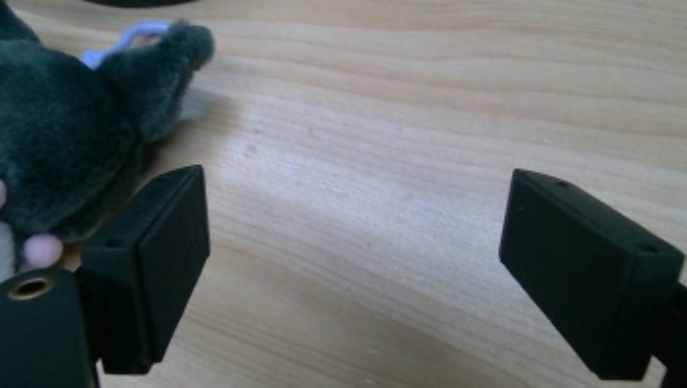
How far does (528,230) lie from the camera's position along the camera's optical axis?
94mm

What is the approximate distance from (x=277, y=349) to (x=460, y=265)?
62mm

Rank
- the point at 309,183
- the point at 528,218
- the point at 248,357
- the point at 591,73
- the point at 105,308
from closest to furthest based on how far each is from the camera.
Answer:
the point at 105,308
the point at 528,218
the point at 248,357
the point at 309,183
the point at 591,73

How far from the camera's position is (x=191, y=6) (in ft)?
0.599

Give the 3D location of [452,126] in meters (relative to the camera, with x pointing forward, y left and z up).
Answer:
(0.160, -0.040, 0.025)

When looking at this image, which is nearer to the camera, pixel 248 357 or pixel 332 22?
pixel 248 357

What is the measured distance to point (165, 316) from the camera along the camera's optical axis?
0.243 ft

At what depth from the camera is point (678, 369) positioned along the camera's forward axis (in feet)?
0.227

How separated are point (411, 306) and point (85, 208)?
0.102 m

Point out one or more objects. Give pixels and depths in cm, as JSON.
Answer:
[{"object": "plush toy", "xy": [12, 144], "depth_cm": 10.5}]

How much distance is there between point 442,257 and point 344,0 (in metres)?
0.119

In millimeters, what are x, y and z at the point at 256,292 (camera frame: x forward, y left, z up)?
(134, 28, -31)

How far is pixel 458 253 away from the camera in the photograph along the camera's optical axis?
14.0 centimetres

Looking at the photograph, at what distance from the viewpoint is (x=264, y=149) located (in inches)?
6.07

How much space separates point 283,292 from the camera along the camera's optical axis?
134 mm

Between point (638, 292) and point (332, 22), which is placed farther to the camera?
point (332, 22)

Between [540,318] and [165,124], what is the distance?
13.2 cm

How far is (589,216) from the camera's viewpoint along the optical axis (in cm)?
8.0
